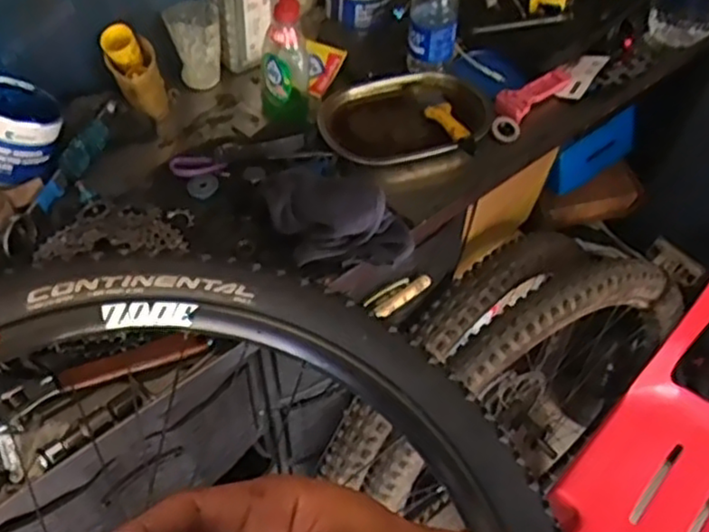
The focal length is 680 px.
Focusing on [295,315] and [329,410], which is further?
[329,410]

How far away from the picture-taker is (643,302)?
1.099 metres

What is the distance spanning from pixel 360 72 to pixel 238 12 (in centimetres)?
25.2

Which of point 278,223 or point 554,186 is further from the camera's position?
point 554,186

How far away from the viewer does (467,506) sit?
623 mm

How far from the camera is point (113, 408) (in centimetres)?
63.4

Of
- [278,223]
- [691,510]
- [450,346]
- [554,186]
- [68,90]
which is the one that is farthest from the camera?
[554,186]

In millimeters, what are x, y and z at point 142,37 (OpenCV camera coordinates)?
(-266, -286, 854)

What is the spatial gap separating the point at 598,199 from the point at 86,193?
92.4cm

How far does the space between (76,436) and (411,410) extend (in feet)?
1.009

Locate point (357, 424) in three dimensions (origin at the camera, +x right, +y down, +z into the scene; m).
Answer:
(0.004, 0.218, 0.937)

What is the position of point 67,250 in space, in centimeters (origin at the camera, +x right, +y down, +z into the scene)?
(-30.6, -1.7, 72.2)

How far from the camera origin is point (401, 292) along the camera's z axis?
867 millimetres

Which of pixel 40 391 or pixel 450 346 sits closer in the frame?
pixel 40 391

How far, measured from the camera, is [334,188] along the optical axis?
718 mm

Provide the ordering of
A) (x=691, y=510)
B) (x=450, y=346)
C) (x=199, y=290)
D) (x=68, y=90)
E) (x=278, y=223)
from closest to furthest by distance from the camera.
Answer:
(x=199, y=290) → (x=278, y=223) → (x=68, y=90) → (x=450, y=346) → (x=691, y=510)

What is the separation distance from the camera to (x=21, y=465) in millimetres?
593

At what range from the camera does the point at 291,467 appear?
1063mm

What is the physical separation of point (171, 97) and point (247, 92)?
104mm

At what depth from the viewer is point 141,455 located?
2.327 ft

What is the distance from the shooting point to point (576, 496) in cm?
103.8

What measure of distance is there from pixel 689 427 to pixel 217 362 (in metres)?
0.823

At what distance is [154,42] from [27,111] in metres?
0.183
